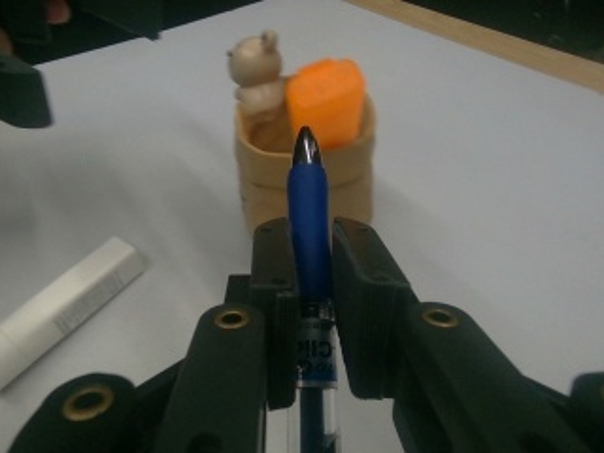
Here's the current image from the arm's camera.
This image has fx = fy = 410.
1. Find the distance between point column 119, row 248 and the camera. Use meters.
0.214 m
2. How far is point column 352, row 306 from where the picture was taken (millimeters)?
78 mm
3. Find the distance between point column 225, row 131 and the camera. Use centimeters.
33.0 cm
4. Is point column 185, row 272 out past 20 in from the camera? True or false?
false
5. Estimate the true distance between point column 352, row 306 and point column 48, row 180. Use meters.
0.294 m
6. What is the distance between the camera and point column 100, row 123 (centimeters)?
34.2 cm
